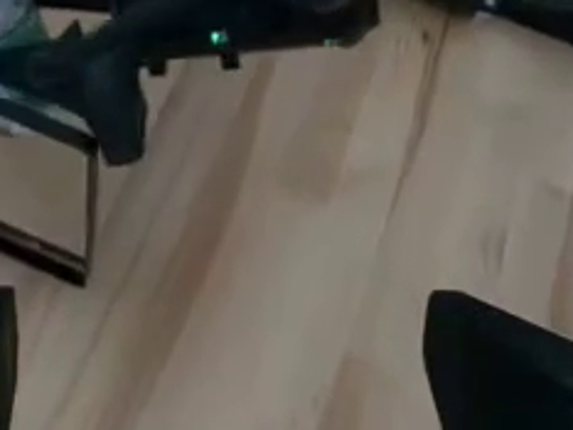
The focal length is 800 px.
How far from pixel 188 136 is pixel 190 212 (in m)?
0.068

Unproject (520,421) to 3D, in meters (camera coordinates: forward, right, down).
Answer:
(0.090, 0.024, 0.022)

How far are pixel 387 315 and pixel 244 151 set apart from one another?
16.4cm

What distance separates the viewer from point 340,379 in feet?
1.839

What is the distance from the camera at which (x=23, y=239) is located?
51.0 centimetres

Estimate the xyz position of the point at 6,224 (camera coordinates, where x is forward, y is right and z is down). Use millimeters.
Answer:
(497, -182, 7)

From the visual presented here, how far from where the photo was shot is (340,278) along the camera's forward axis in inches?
23.54

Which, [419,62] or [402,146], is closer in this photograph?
[402,146]

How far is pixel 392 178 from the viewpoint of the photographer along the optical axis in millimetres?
653

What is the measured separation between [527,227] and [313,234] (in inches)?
7.02

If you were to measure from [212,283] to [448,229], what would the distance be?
196 millimetres

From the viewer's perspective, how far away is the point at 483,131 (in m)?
0.700

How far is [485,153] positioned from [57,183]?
0.360 m

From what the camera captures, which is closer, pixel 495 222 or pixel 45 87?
pixel 45 87

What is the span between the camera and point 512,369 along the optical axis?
0.296 ft

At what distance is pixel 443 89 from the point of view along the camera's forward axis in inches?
28.02

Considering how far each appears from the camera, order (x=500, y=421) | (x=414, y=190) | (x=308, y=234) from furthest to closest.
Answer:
1. (x=414, y=190)
2. (x=308, y=234)
3. (x=500, y=421)

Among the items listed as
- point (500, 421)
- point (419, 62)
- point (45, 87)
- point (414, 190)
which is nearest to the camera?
point (500, 421)

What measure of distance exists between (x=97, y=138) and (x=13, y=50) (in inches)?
3.08

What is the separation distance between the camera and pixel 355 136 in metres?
0.663

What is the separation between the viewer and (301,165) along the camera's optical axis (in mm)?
634

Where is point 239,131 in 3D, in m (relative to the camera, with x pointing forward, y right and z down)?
(0.634, -0.039, -0.067)
